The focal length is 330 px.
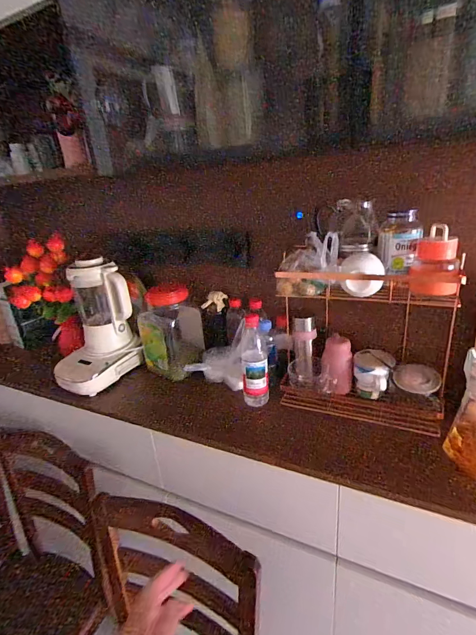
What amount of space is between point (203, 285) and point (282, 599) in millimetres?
851

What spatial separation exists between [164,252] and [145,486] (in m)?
0.630

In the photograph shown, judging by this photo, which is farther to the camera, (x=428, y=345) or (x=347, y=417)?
(x=347, y=417)

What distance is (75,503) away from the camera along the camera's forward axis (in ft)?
2.684

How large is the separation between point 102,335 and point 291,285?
623mm

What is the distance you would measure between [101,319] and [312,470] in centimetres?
73.1

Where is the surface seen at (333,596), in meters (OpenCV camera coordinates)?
(0.240, 0.704, 0.845)

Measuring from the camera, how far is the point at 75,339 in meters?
1.312

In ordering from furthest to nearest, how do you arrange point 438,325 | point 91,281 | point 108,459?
point 91,281, point 108,459, point 438,325

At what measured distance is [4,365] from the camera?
1.139 metres

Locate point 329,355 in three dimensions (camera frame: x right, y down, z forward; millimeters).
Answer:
(231, 97, 846)

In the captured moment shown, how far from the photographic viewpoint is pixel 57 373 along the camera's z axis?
1.005m

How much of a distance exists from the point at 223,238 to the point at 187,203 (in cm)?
12.7

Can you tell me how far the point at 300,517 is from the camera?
0.923m

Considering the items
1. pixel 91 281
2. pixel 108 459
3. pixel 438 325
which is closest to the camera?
pixel 438 325

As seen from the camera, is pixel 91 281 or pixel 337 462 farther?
pixel 91 281

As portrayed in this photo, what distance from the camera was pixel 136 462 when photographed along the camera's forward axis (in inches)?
34.02

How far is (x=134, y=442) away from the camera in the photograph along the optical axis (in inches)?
33.75

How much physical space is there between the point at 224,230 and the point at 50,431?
628 mm

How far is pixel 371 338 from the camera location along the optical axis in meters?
0.806

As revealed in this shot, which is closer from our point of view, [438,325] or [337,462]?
[438,325]

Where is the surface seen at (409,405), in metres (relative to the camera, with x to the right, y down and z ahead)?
(0.393, 0.202, 0.767)

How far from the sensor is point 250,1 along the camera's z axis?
601 mm
